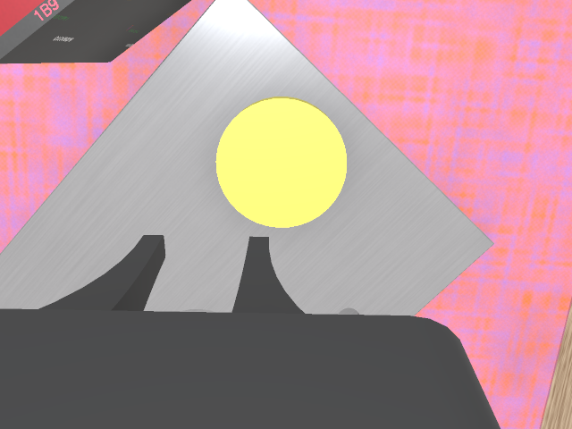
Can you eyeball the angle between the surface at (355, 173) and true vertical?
90°.
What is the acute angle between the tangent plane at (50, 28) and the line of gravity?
0°.
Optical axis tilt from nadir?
16°.
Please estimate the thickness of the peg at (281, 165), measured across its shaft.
51 mm.
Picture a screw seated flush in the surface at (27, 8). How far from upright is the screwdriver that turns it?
0°.
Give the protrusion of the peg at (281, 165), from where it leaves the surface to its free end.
12 mm.
